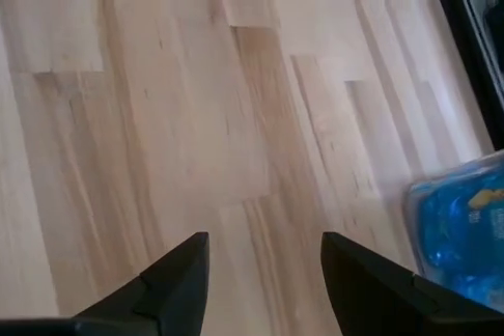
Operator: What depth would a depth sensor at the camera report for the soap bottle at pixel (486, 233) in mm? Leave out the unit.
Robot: 220
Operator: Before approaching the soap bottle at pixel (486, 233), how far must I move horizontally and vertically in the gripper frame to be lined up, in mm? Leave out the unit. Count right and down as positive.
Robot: (154, 51)
